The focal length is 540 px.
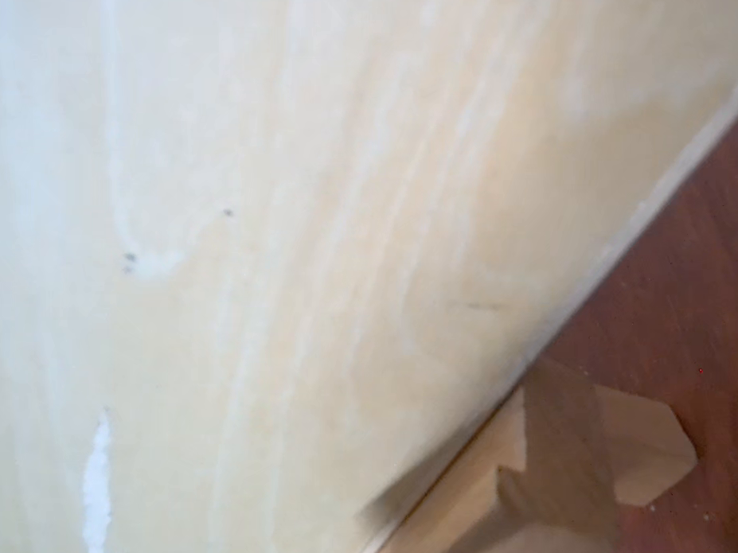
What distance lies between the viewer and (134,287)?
9.0 cm

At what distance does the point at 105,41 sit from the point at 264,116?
0.019 metres

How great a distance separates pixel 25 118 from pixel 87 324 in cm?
3.1

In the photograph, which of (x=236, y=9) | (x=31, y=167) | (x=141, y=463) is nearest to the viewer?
(x=236, y=9)

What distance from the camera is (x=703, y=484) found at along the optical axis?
92mm

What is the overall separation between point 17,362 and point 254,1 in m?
0.075

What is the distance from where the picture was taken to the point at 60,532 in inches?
5.30

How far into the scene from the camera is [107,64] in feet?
0.234

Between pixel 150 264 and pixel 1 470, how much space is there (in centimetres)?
6.7

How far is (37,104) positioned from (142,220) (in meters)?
0.016

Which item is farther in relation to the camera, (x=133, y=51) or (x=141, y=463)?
(x=141, y=463)

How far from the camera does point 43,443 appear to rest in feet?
0.384

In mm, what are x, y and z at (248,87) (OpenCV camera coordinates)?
(-13, -20, 67)

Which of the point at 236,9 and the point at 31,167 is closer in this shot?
the point at 236,9

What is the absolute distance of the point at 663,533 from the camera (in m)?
0.099

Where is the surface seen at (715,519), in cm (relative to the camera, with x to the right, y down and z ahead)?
(6.6, 4.4, 8.9)

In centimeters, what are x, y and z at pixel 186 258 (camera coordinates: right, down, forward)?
(-2.4, -0.2, 8.3)

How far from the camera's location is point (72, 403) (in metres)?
0.109

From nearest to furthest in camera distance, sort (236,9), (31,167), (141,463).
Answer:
(236,9) → (31,167) → (141,463)

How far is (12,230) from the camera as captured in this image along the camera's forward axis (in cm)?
9.0

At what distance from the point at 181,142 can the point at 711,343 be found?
0.095m

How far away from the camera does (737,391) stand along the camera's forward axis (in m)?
0.087
